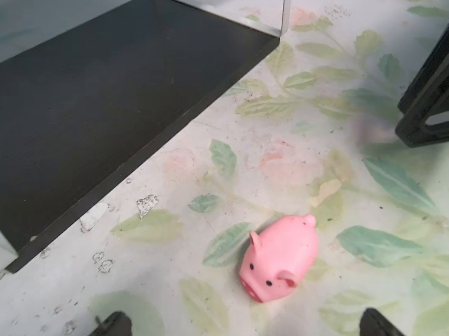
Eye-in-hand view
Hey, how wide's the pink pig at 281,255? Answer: 4.0cm
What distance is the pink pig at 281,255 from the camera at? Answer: The pink pig at 281,255 sits about 14.0cm away.
